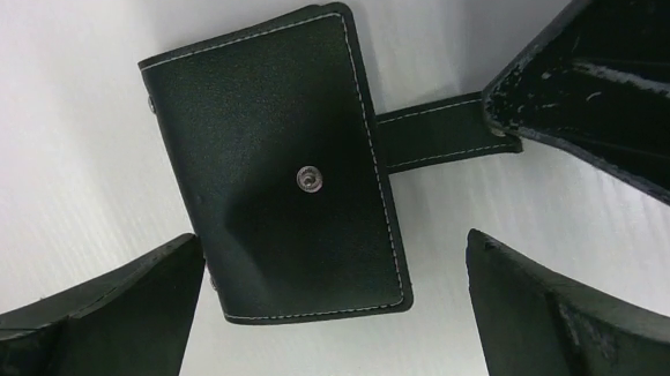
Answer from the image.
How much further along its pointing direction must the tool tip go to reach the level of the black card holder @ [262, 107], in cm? approx. 3.3 centimeters
